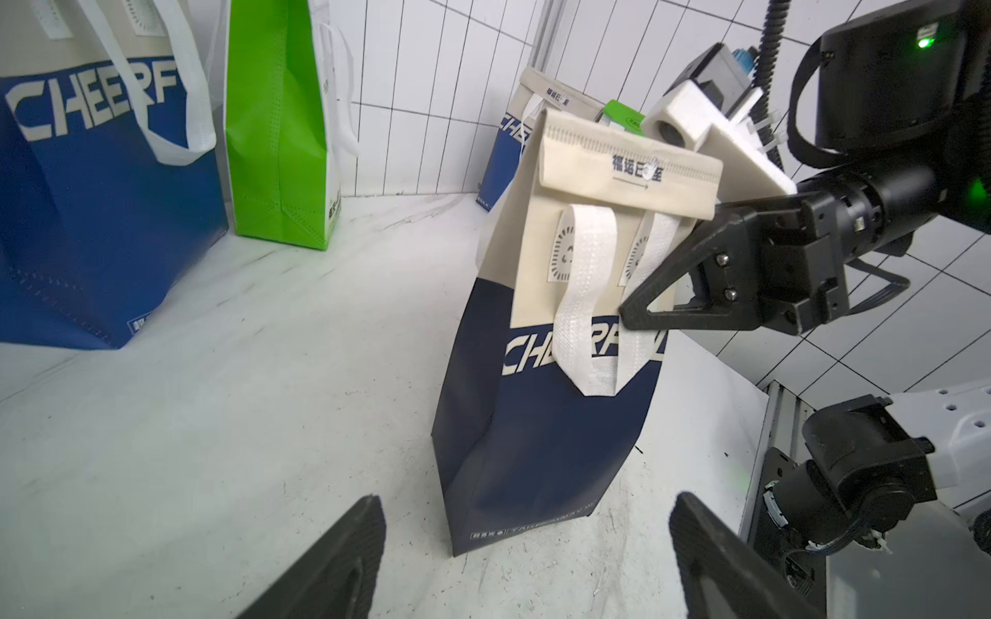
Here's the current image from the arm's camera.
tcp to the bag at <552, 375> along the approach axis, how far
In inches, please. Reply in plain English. Moving straight along its axis, the tool tip reaches the level of the bag at <552, 375> after 3.6 in.
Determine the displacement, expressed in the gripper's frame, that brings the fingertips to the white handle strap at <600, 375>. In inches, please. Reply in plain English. Using the gripper's own axes, the move from the fingertips to the white handle strap at <600, 375> is 2.0 in right, 1.4 in down and 4.0 in forward.
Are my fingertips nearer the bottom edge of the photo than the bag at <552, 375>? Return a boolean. True.
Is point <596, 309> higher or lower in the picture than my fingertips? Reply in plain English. Point <596, 309> is higher in the picture.
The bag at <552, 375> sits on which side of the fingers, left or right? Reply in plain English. Aligning the TCP with the bag at <552, 375> requires a shift to the right.
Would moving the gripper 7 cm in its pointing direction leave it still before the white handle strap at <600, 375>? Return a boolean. true
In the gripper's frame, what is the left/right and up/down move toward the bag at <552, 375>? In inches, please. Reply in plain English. In the gripper frame, pointing the fingers straight at the bag at <552, 375> calls for a shift of 0.9 in right and 1.1 in down.
